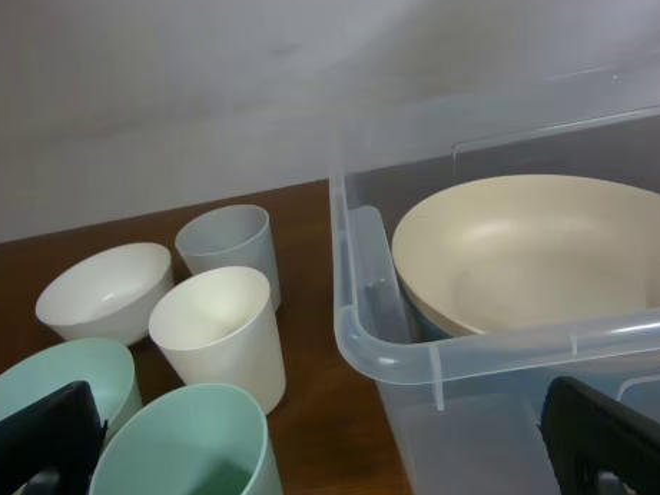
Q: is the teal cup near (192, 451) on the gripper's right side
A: no
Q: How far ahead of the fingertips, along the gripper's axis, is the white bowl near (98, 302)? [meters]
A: 0.306 meters forward.
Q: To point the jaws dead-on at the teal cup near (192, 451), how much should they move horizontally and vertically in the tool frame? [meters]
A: To center the teal cup near (192, 451) on the tool axis, the gripper moves 0.069 meters left and 0.130 meters down.
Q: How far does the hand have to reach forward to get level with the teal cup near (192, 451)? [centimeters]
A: Roughly 9.5 centimeters ahead of the tips.
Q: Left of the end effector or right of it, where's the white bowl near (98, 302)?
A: Confirmed: left.
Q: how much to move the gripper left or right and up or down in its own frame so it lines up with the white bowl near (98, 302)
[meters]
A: Move the gripper 0.223 meters left and 0.180 meters down.
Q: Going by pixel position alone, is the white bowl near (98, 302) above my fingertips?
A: Yes.
